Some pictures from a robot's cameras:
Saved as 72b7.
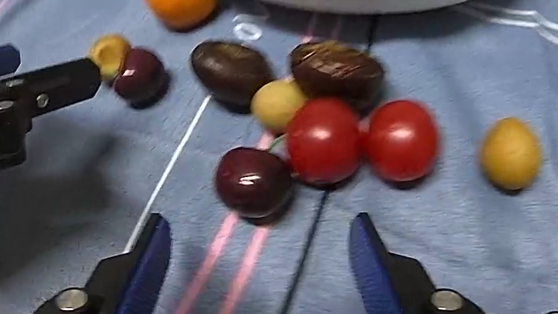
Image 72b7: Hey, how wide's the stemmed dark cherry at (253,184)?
28mm
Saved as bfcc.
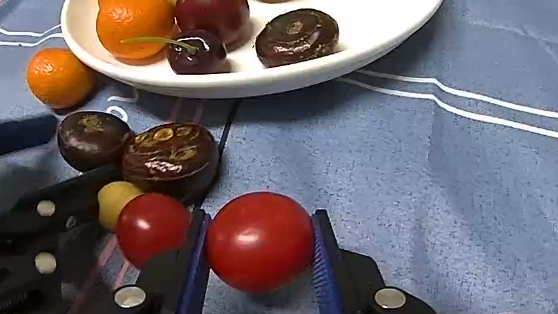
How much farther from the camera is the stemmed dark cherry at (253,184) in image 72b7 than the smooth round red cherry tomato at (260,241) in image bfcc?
38mm
